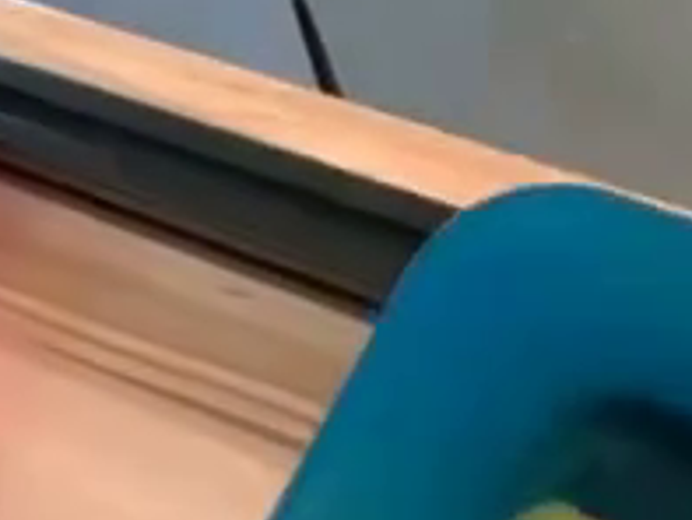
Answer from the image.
Question: Estimate the camera's range to the point at (272, 251). (in centimetres) Digits only.
Answer: 22.6

Question: Please report the distance between the lens and the point at (637, 296). (in centimetres) Digits only.
Answer: 14.8

Question: Distance of the point at (314, 124) from the lens in centimetres? Digits only.
Answer: 23.5

Question: Distance of the point at (525, 409) from camera < 10 centimeters? Write 1 for yes and 0 for no.
Answer: 0

Question: Between the point at (314, 124) and the point at (637, 296), how far is it in centimetres? Digits only.
Answer: 10.2

Question: From where the camera sits, does the point at (22, 430) lie nearer than the point at (486, 335)? Write 1 for yes and 0 for no.
Answer: 0

